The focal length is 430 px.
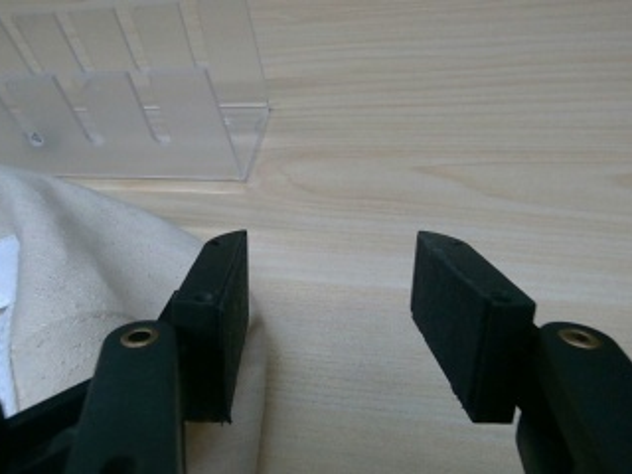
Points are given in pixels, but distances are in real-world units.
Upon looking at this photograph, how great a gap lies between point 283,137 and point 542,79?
0.485 feet

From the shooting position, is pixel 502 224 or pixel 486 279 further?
pixel 502 224

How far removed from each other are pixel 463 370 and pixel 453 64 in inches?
9.13

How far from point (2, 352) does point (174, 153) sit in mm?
136

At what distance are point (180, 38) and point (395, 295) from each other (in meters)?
0.179

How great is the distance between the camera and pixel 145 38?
0.231m

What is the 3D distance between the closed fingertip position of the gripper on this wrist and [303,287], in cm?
7.1

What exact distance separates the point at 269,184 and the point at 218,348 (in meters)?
0.157

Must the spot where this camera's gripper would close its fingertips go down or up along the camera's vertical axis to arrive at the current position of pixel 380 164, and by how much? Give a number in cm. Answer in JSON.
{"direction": "up", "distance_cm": 4.3}

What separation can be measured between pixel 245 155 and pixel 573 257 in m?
0.163

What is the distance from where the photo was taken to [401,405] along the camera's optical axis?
0.489ft

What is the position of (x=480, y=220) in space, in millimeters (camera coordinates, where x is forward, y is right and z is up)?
(192, 72, 7)

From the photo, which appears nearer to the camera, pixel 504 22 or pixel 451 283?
pixel 451 283

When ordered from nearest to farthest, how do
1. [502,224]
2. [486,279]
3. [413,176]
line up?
[486,279], [502,224], [413,176]

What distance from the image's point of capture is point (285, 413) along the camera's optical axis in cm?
15.2

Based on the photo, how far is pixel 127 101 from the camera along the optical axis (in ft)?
0.625

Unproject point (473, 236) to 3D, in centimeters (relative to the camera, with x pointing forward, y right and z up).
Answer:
(18.8, 6.7, 0.0)

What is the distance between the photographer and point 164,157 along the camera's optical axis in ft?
0.711

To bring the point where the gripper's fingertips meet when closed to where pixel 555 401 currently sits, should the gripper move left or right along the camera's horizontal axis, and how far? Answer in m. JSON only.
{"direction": "right", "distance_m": 0.030}

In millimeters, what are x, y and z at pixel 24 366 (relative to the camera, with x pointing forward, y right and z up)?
(94, -66, -29)

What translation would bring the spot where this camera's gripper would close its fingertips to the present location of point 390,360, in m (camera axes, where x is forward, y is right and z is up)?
(0.046, 0.024, -0.039)

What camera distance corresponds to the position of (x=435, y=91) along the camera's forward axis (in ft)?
0.818

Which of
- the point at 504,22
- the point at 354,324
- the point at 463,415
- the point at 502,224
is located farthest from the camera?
the point at 504,22

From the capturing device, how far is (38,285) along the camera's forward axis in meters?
0.110

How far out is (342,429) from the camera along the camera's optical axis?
0.147 m

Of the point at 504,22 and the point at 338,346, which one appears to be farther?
the point at 504,22

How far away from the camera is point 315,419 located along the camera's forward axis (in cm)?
14.9
